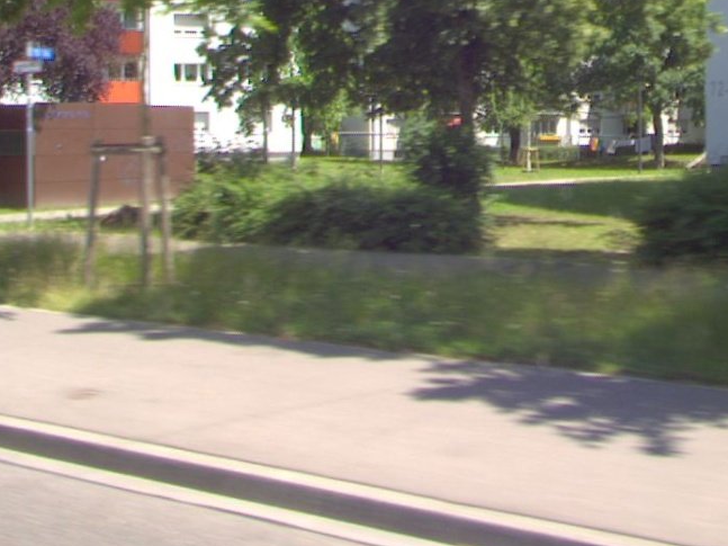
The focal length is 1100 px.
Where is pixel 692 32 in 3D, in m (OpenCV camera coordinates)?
(5.24, -3.66, 16.97)

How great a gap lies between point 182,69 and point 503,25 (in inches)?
1950

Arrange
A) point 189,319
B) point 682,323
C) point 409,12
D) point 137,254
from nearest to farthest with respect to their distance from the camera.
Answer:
point 682,323, point 189,319, point 137,254, point 409,12

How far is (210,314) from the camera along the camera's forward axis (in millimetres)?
8757

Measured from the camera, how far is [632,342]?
22.9 feet

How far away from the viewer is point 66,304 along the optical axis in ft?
31.6

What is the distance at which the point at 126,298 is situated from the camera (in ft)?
31.3

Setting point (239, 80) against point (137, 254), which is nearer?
point (137, 254)

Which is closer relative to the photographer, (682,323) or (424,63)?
(682,323)

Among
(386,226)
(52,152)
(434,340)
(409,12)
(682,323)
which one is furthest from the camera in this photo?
(52,152)

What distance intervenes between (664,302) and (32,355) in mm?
4431

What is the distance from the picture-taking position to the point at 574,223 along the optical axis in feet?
61.3

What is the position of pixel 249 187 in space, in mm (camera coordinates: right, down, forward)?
(-1469, -1089, 14532)

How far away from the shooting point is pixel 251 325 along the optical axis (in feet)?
27.5

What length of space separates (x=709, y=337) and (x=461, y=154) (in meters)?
8.50

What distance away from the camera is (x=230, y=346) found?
7.87m

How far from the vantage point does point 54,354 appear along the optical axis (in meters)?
7.75

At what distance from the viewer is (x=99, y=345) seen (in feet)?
26.1

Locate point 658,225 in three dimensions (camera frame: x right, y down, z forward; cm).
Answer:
(312, -47, 1145)

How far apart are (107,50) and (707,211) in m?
30.4

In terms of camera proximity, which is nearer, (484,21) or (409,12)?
(484,21)

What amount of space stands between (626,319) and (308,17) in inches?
497

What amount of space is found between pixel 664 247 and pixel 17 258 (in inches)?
255
